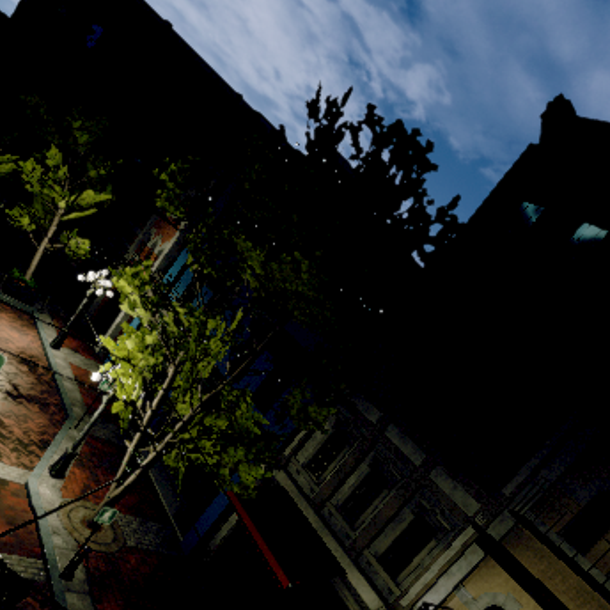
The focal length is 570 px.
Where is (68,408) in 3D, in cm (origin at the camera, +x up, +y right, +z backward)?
(-343, -773, -1764)

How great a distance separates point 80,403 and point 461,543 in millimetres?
13465

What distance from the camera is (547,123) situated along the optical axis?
14194 millimetres

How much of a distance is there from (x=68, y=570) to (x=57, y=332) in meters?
14.3

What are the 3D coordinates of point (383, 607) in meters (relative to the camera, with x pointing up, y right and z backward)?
(-6.08, 1.58, -10.65)

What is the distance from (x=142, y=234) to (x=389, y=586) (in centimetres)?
1987

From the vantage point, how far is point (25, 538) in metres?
11.2

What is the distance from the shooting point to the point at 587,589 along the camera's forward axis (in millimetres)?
9172

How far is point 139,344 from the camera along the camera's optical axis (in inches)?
480

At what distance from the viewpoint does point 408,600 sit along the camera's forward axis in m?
10.6

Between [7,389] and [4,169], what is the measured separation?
30.7ft

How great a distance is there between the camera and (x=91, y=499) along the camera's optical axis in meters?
14.0

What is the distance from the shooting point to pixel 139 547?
44.1 ft

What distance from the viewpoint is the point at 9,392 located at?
16350mm

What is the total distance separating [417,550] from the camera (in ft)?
36.8

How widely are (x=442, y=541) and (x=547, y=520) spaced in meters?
2.03

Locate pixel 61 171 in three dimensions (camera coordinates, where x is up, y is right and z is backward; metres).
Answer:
(4.75, -9.06, -21.44)

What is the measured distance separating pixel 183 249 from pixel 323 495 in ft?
47.3
